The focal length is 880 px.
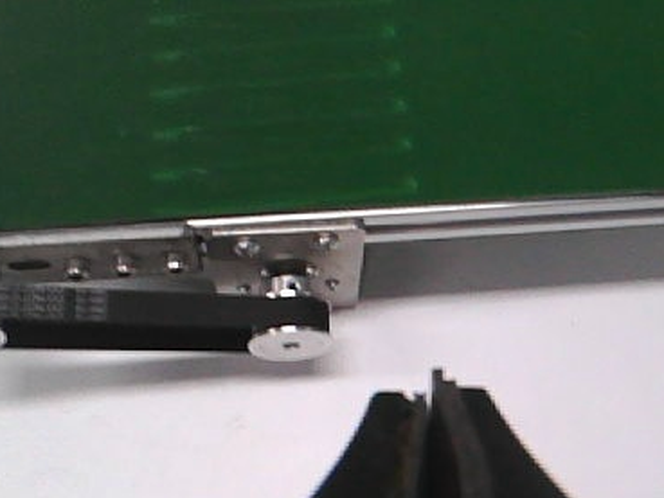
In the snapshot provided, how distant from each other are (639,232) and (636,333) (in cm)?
4.0

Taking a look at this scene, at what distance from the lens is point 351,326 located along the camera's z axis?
333mm

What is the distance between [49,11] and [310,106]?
0.309 feet

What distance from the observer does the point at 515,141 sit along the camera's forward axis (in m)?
0.287

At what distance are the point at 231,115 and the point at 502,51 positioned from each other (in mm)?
96

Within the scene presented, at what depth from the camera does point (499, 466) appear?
0.317ft

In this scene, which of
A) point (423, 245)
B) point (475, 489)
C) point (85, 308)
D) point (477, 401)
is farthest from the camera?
point (423, 245)

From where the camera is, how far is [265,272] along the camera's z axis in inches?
11.74

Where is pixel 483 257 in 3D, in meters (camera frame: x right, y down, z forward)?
(0.054, 0.003, 0.314)

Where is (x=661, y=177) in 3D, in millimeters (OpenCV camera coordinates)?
(108, -24, 281)

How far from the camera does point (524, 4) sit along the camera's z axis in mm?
311

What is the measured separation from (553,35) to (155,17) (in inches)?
5.40

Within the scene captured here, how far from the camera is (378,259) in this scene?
12.09 inches

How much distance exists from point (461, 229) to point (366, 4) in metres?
0.088

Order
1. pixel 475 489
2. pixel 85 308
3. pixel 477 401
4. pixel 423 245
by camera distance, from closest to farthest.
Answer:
pixel 475 489 → pixel 477 401 → pixel 85 308 → pixel 423 245

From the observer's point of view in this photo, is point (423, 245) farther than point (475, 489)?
Yes

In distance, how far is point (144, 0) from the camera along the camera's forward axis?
1.021 ft

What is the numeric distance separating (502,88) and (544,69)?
1.7 cm

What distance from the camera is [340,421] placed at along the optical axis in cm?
31.8

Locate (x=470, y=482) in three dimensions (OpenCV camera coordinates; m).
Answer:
(0.015, 0.025, 0.093)

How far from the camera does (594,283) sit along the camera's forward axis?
0.338 m

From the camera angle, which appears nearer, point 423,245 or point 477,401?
point 477,401

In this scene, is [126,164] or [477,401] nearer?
[477,401]
